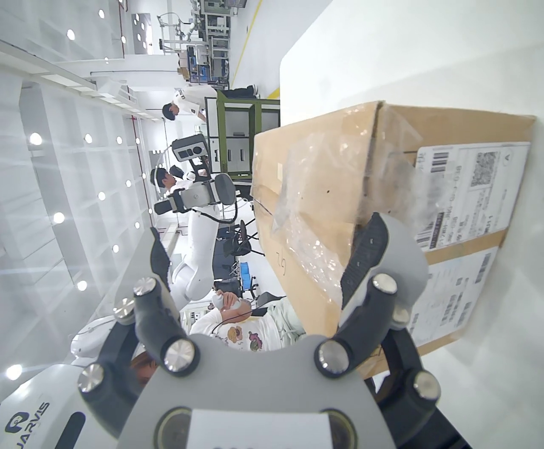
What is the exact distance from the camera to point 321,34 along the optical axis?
1.293 ft

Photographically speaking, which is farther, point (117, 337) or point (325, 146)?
point (325, 146)

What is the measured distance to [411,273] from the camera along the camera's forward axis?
2.86 inches

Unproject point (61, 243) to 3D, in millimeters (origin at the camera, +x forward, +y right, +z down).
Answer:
(4024, -4258, 540)

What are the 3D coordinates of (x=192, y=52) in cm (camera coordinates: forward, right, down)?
(526.1, -195.0, -447.8)

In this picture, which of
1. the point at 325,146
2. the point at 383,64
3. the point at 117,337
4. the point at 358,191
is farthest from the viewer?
the point at 383,64

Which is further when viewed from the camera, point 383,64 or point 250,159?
point 250,159

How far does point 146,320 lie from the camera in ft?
0.21

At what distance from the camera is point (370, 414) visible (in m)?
0.05

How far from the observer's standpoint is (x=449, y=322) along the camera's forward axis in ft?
0.60

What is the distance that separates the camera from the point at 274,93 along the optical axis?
93.88 inches

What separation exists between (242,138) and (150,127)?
20.166ft

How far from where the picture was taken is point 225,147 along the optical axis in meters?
1.85

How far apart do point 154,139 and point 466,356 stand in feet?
26.16

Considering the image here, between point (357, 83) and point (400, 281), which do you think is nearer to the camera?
point (400, 281)

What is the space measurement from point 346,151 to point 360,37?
0.33 meters

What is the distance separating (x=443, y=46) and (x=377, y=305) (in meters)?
0.30

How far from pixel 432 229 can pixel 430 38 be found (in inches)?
9.23

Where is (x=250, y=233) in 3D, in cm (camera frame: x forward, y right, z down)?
(403.0, -29.8, 31.2)

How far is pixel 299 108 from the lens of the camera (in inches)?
20.66

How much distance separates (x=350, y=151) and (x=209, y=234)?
1.576ft

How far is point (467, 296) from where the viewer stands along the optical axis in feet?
0.58

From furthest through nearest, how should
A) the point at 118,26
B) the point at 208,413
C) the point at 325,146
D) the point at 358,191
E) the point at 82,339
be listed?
the point at 118,26
the point at 82,339
the point at 325,146
the point at 358,191
the point at 208,413
